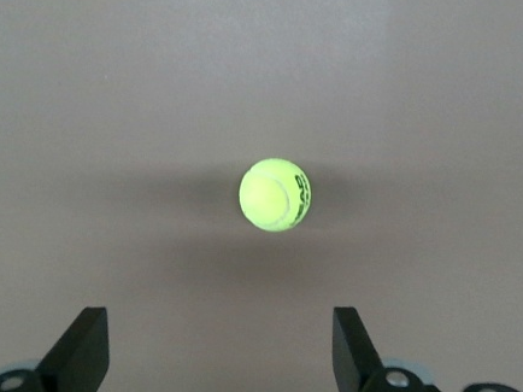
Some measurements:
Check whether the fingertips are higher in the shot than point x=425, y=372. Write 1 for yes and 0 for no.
1
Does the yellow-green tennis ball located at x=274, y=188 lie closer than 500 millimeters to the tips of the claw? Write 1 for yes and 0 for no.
1
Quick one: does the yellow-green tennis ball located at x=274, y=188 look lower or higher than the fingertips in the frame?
higher
